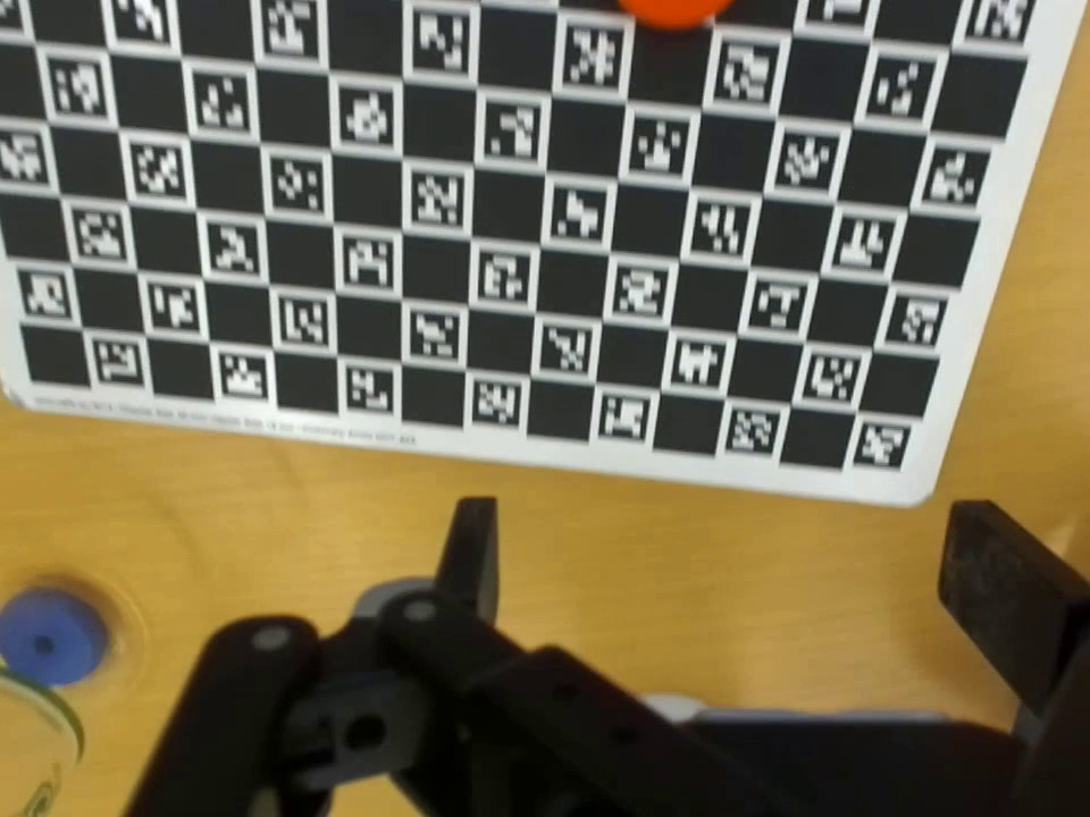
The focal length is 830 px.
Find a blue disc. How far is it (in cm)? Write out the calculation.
Pixel: (50, 634)
Edges: (0, 610), (102, 662)
Apparent span = sqrt((102 - 0)^2 + (662 - 610)^2) = 114 px
Actual span: about 3.9 cm
Depth = focal length * actual span / apparent span = 830 * 3.9 / 114 = 28.4 cm
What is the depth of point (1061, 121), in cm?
22.7
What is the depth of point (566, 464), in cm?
26.7
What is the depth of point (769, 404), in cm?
25.4
